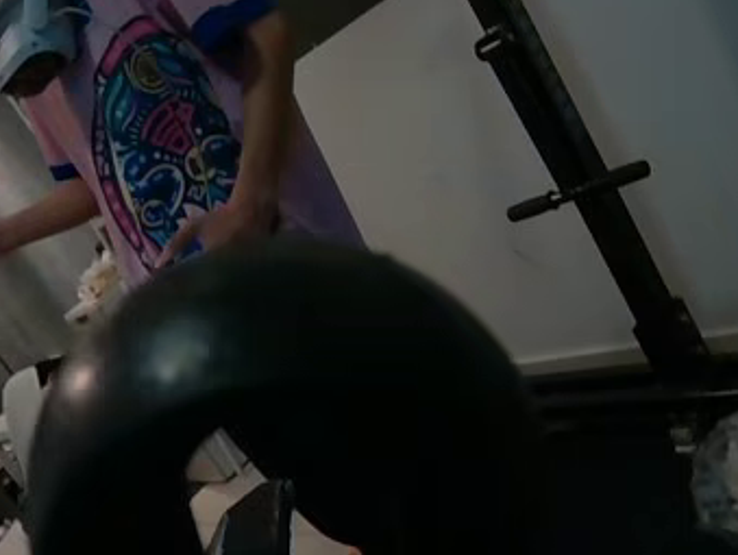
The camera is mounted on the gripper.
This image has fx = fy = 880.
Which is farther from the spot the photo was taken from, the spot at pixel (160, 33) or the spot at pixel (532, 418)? The spot at pixel (160, 33)
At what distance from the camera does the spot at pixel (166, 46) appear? 101.3cm
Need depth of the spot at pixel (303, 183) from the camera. 109.3cm
